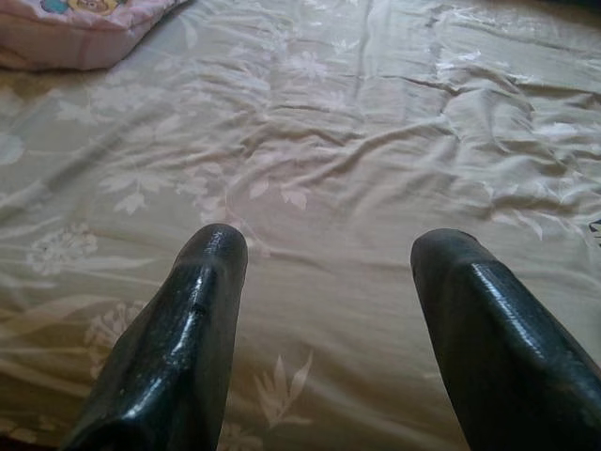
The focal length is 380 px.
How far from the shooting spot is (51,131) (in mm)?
445

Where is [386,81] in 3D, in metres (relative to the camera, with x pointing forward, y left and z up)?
(0.616, -0.148, 0.238)

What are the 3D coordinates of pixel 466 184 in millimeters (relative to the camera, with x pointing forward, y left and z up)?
(473, -215, 53)

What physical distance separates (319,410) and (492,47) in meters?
0.77

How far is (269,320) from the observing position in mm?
333

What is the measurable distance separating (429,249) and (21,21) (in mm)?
593

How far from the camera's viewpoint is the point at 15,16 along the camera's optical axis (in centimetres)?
47.0

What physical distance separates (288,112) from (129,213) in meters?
0.26

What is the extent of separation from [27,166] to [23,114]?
3.80 inches

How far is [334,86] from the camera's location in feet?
1.93

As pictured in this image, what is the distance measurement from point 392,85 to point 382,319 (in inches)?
16.46

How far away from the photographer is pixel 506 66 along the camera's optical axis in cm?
69.9

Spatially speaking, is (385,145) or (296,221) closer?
(296,221)

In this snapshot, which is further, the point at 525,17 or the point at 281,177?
the point at 525,17

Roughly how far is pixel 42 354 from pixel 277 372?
0.20 metres

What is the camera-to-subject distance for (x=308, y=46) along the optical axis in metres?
0.67

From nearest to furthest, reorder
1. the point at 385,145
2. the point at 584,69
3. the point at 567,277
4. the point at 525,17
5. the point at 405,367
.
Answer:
the point at 405,367, the point at 567,277, the point at 385,145, the point at 584,69, the point at 525,17

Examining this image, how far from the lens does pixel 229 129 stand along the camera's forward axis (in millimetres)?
491

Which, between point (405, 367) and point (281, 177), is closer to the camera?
point (405, 367)

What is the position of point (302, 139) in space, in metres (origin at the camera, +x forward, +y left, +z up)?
(0.495, -0.008, 0.113)

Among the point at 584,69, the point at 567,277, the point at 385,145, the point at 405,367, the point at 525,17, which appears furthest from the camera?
the point at 525,17

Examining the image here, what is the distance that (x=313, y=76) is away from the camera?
0.60 m

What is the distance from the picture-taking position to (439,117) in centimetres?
56.6
